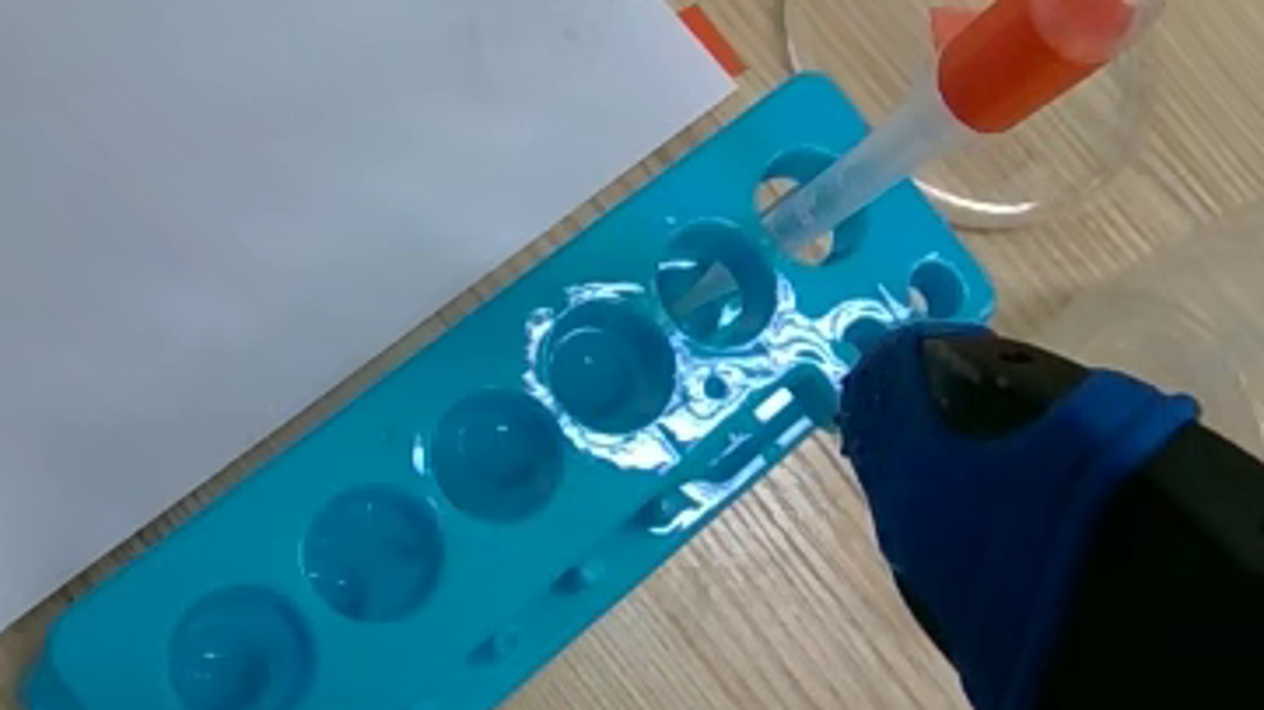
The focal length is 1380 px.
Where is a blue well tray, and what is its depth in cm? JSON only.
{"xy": [211, 662], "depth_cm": 23.4}
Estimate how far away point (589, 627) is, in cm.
26.5
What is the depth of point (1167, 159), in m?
0.33
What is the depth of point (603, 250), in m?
0.26
